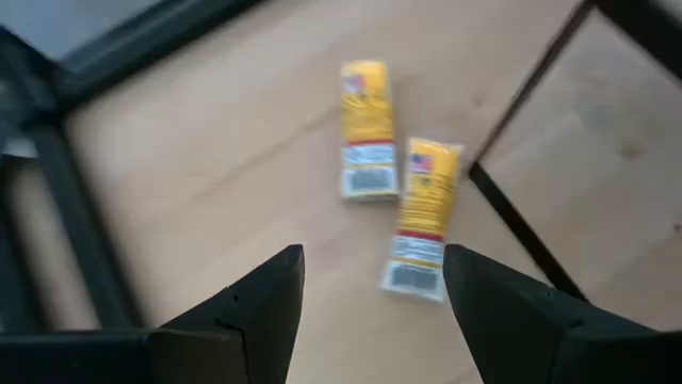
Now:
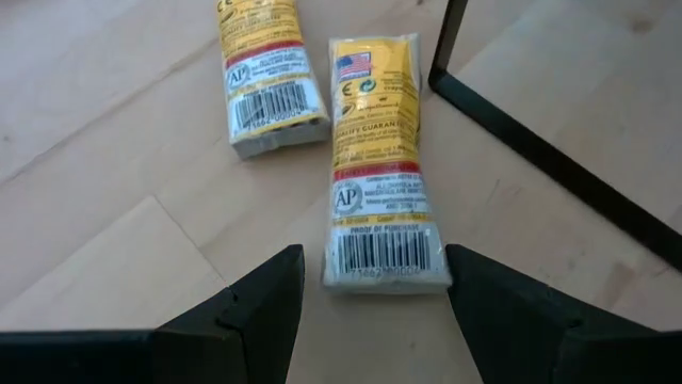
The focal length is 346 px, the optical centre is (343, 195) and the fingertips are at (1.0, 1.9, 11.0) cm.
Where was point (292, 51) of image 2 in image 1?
[386, 147]
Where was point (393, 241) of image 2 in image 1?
[420, 275]
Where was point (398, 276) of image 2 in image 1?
[419, 292]
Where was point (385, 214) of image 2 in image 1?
[419, 261]
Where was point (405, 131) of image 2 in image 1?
[440, 216]
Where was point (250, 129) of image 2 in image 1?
[355, 192]
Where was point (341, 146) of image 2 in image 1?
[403, 215]
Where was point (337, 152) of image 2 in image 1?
[400, 217]
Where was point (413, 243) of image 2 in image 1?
[429, 278]
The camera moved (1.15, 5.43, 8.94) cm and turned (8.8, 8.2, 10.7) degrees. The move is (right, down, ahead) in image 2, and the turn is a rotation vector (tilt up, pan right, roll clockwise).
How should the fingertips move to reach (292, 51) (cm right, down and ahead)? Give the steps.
Match in image 1: (386, 147)
Lens distortion: small
Without the rotation = (386, 147) rotated by (-8.8, -8.2, -10.7) degrees = (332, 198)
Shift in y = 198 − 51 = 147 px
Pixels from centre = 198 − 195 = 3 px
Depth = (focal length × move down − pixels from centre × move ahead) ÷ shift = (346 × 5.43 − 3 × 8.94) ÷ 147 = (1878.78 − 26.82) ÷ 147 = 1851.96 ÷ 147 = 12.6 cm
Right of the camera = (x − centre x) × depth ÷ focal length = (292 − 343) × 12.6 ÷ 346 = -1.9 cm
Down from the camera = (y − centre y) × depth ÷ focal length = (51 − 195) × 12.6 ÷ 346 = -5.2 cm
Offset = (right, down, depth) − fingertips = (-1.9, -5.2, 12.6) − (1.0, 1.9, 11.0) = (-2.9, -7.1, 1.6) cm
Would the fingertips close on that exact spot? no
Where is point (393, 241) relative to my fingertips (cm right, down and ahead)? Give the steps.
Match in image 1: (420, 275)
Lens distortion: small
Without the rotation = (420, 275) rotated by (-8.8, -8.2, -10.7) degrees = (390, 319)
Shift in y = 319 − 241 = 78 px
Pixels from centre = 319 − 195 = 124 px
Depth = (focal length × move down − pixels from centre × move ahead) ÷ shift = (346 × 5.43 − 124 × 8.94) ÷ 78 = (1878.78 − 1108.56) ÷ 78 = 770.22 ÷ 78 = 9.9 cm
Right of the camera = (x − centre x) × depth ÷ focal length = (393 − 343) × 9.9 ÷ 346 = 1.4 cm
Down from the camera = (y − centre y) × depth ÷ focal length = (241 − 195) × 9.9 ÷ 346 = 1.3 cm
Offset = (right, down, depth) − fingertips = (1.4, 1.3, 9.9) − (1.0, 1.9, 11.0) = (0.4, -0.6, -1.1) cm
Would the fingertips close on that exact spot? yes
